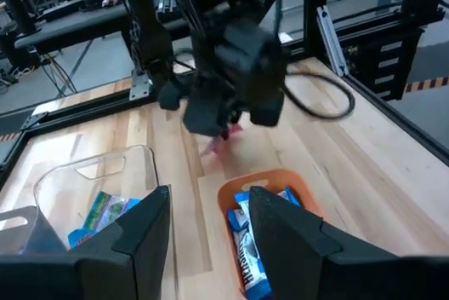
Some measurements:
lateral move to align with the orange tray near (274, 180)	Right 0.100 m.
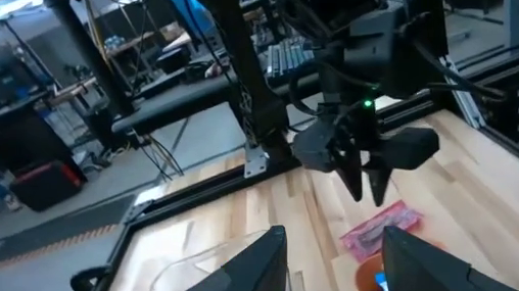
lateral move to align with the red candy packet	Right 0.070 m.
